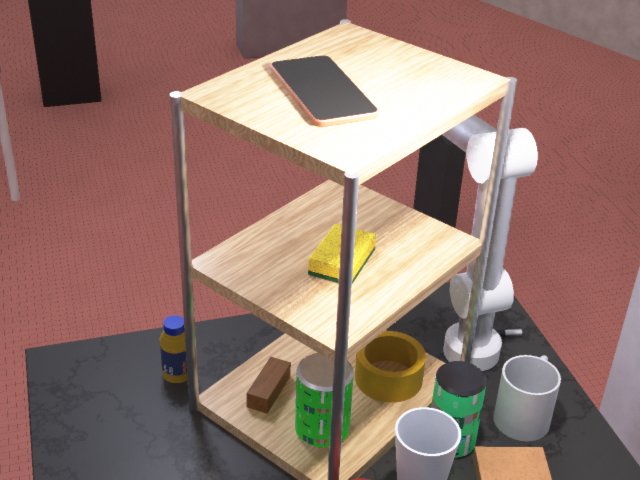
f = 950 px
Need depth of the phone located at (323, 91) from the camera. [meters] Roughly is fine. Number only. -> 1.1
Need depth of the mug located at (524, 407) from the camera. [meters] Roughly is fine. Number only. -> 1.3
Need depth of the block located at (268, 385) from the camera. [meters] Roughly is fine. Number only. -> 1.3
